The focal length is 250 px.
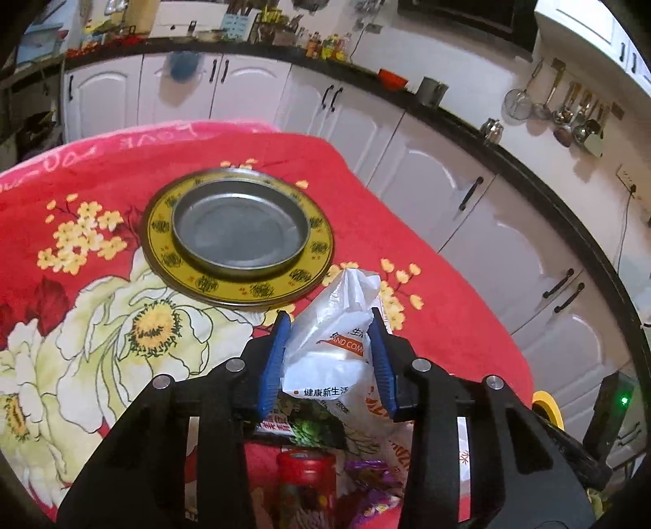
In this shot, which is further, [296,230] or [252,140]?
[252,140]

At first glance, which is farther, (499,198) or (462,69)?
(462,69)

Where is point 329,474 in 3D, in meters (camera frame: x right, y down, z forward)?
(0.002, 0.125, 0.105)

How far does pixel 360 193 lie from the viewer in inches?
14.60

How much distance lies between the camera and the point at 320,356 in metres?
0.106

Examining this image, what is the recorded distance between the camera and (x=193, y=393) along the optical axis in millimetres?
64

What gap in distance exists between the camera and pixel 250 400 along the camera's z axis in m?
0.063

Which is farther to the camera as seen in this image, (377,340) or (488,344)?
(488,344)

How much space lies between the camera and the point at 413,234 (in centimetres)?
35.4

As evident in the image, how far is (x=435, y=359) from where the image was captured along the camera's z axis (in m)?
0.216

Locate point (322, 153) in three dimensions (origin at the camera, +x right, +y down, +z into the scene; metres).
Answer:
(-0.006, -0.186, 0.415)

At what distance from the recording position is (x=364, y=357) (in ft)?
0.357

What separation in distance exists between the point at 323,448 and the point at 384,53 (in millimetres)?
1851

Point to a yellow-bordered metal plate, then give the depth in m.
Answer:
[238,236], 0.231 m

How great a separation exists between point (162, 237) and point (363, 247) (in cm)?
21.1

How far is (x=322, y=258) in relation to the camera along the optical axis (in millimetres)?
245

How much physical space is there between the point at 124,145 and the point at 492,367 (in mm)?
634

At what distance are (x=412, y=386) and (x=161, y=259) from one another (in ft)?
0.649

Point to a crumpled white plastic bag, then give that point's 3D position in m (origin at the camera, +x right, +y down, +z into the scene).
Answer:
[338, 326], at (0.006, 0.030, 0.111)
